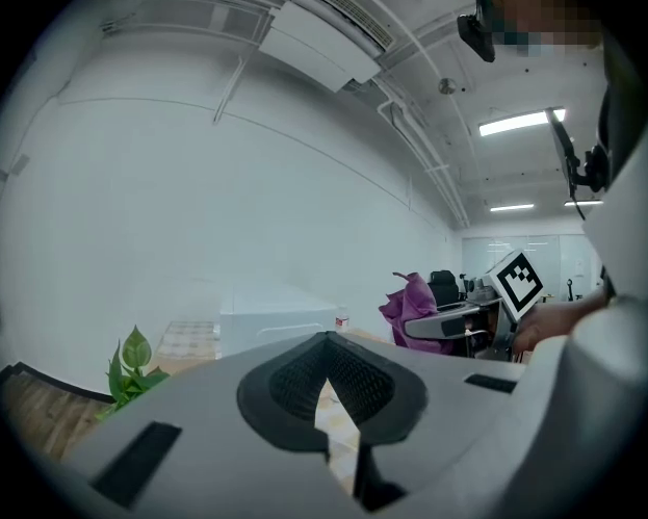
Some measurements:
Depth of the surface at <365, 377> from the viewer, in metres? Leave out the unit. 0.069
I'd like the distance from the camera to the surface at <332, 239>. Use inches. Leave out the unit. 52.7
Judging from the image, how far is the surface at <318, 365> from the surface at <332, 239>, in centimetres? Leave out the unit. 127.1
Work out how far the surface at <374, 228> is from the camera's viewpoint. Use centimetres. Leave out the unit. 169.3
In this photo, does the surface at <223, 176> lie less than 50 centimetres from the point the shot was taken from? no
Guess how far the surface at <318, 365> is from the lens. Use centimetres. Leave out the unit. 9.3
